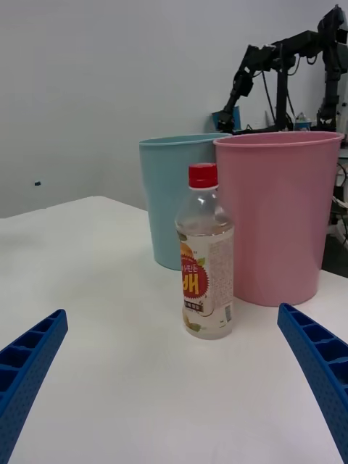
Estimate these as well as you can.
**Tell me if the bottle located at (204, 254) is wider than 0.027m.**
Yes.

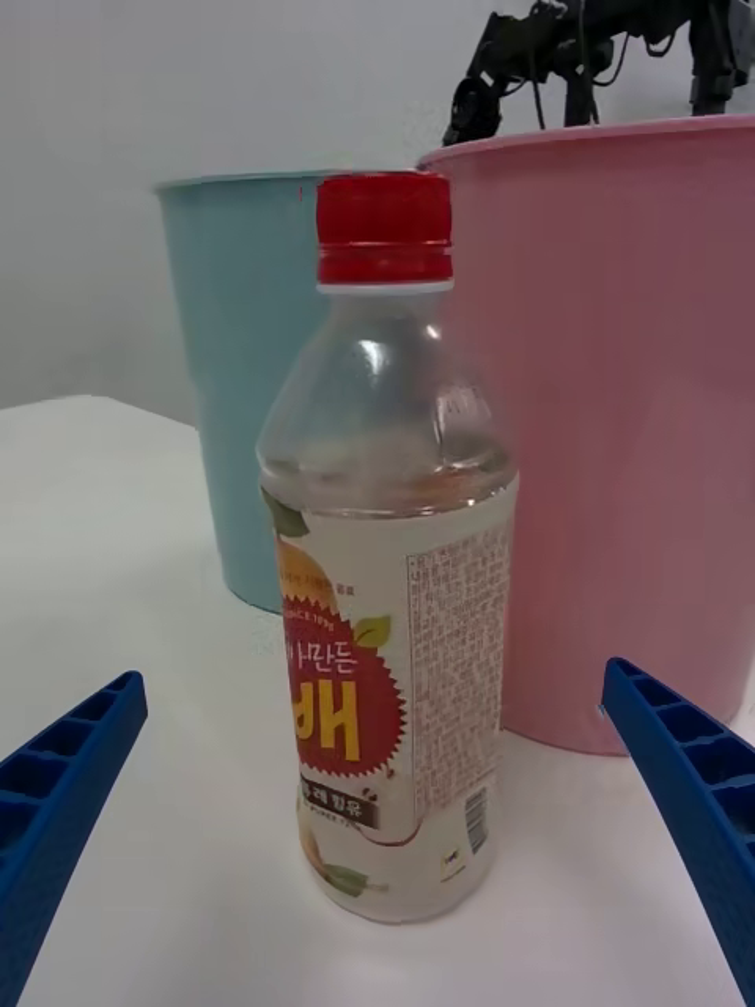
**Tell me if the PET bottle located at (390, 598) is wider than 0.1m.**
No.

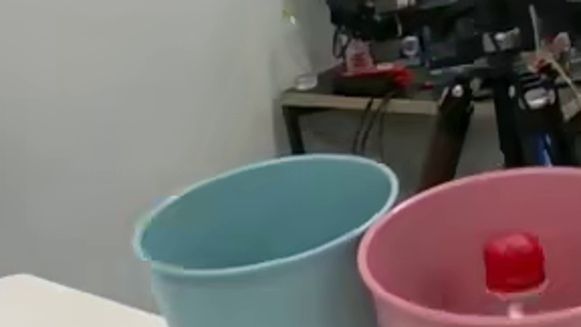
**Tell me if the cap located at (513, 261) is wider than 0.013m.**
Yes.

